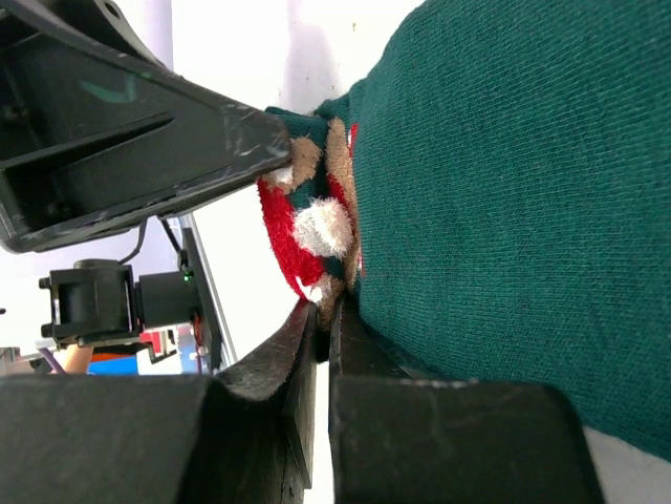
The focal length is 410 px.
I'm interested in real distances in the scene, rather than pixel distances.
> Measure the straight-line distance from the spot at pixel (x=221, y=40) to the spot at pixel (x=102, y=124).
Roughly 0.194 meters.
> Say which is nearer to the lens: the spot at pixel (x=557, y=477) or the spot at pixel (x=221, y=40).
The spot at pixel (x=557, y=477).
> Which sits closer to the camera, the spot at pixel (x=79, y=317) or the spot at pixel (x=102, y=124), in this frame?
The spot at pixel (x=102, y=124).
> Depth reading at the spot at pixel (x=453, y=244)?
Roughly 0.087 meters.
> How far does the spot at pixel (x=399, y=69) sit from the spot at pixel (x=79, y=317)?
Roughly 0.424 meters.
